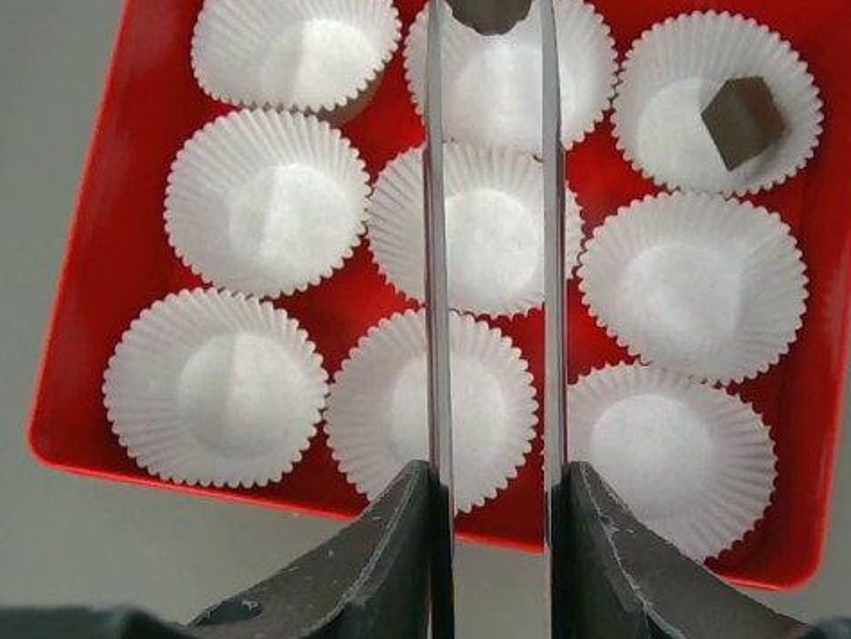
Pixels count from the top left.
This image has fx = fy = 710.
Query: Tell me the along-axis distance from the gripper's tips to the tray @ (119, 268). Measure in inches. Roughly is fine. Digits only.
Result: 4
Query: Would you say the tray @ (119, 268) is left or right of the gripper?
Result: left
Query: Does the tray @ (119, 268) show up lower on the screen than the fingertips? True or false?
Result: False
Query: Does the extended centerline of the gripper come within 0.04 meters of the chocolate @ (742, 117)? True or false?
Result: False
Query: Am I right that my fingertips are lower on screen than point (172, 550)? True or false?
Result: False
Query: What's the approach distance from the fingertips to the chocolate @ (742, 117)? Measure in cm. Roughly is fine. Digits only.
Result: 16
